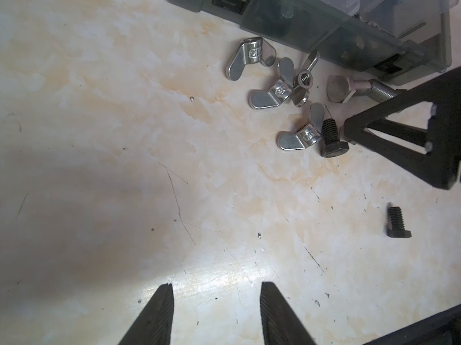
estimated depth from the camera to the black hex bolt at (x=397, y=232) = 233 mm.
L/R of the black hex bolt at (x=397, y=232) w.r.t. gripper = Right.
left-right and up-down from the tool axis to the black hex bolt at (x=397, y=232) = 207 mm to the right / 66 mm down.
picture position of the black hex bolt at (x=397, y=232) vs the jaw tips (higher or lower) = Higher.
